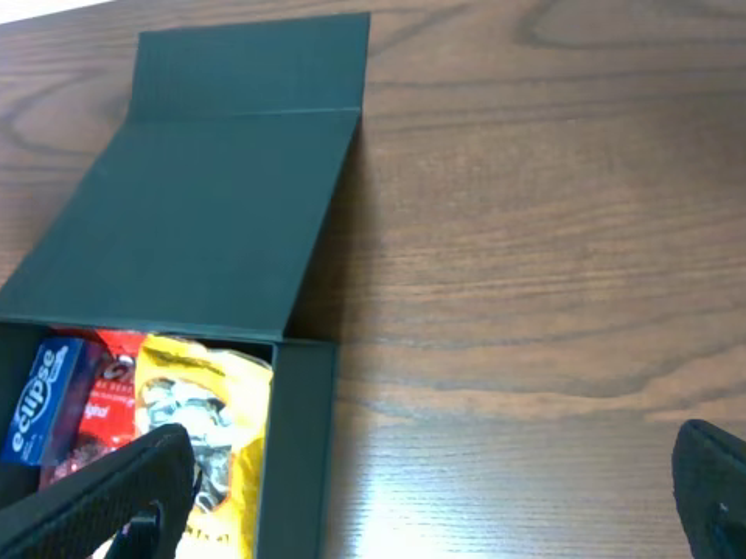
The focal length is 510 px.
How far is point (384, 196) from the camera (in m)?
0.35
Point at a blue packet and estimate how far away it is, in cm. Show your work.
Position in the image: (69, 356)
Opposite edges: (29, 464), (75, 339)
Apparent size = sqrt((75 - 29)^2 + (464 - 339)^2) = 133 px
Real size: about 7.8 cm
Depth = focal length * real size / apparent size = 510 * 7.8 / 133 = 29.9 cm
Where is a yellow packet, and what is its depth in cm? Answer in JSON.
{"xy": [204, 387], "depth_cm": 28.3}
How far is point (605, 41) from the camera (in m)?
0.33
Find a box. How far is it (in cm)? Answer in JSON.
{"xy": [173, 250], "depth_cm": 30.9}
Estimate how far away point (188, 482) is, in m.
0.09
